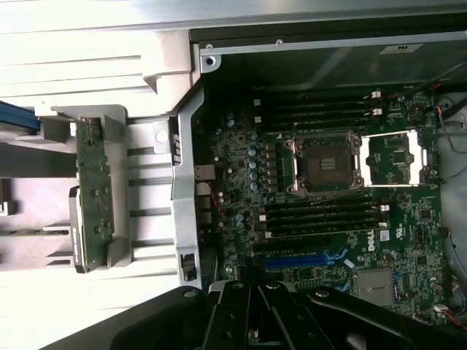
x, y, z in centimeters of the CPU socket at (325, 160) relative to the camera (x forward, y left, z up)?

(35.3, -11.3, 2.3)

